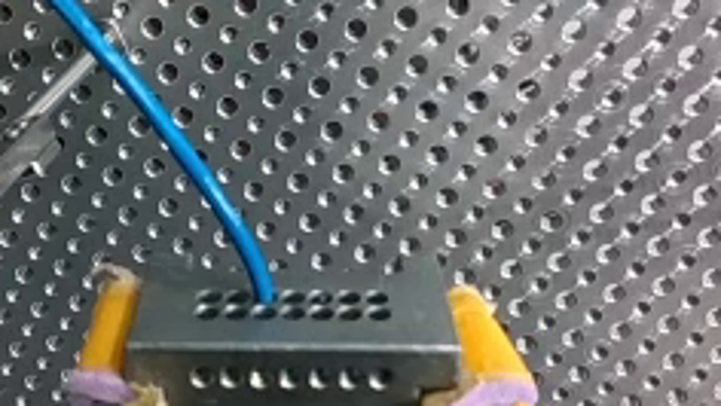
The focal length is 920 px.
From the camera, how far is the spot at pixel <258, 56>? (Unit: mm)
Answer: Its depth is about 372 mm.
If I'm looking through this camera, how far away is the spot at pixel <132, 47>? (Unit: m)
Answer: About 0.369 m from the camera.
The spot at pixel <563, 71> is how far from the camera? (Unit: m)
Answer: It's about 0.366 m away.
